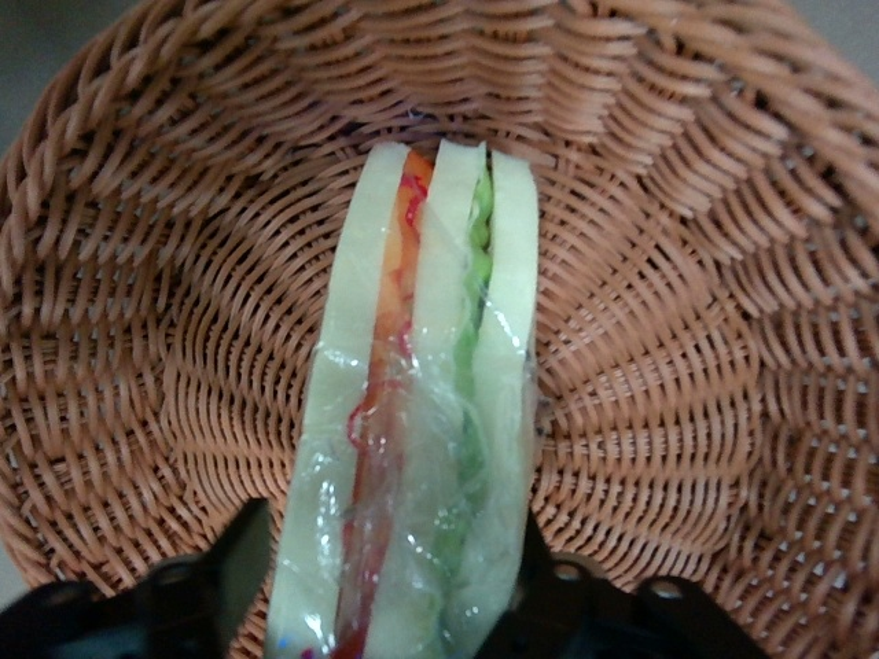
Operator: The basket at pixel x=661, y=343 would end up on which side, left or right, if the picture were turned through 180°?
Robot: Left.
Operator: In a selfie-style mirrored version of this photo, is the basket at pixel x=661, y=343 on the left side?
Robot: Yes.
